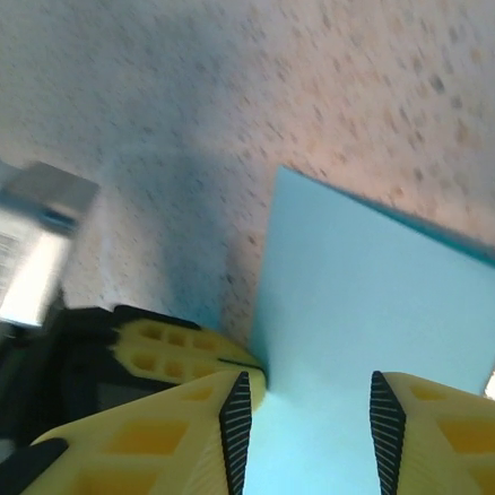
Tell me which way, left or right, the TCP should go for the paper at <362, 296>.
Right

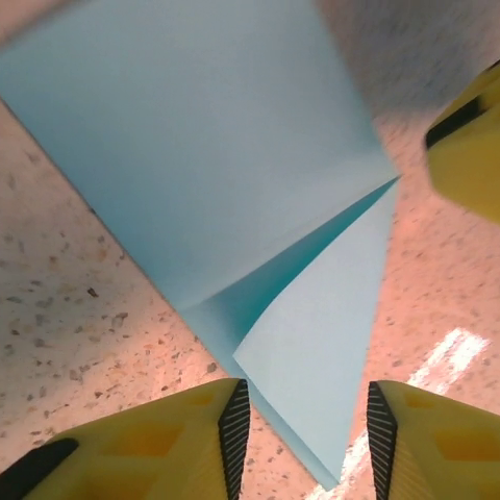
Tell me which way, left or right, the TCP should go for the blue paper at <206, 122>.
Left

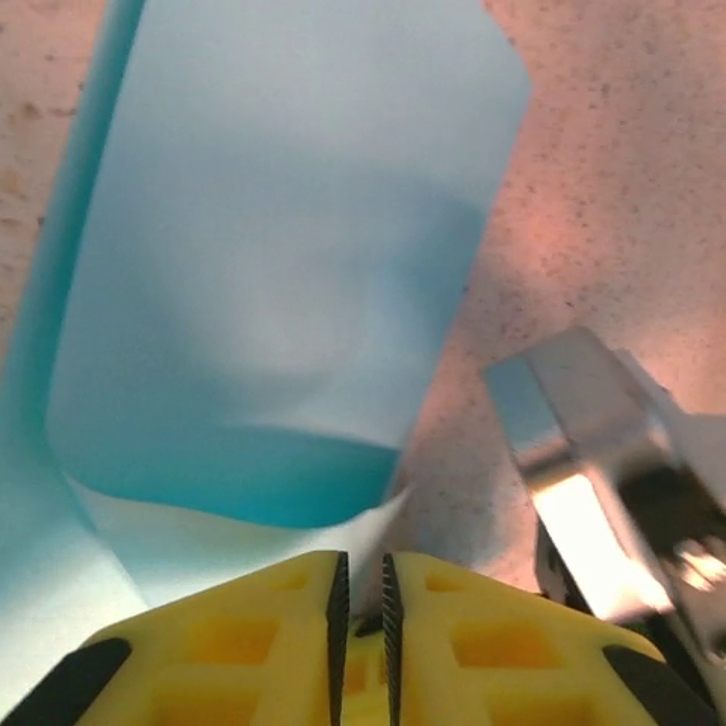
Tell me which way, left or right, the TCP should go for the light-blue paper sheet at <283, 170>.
Left

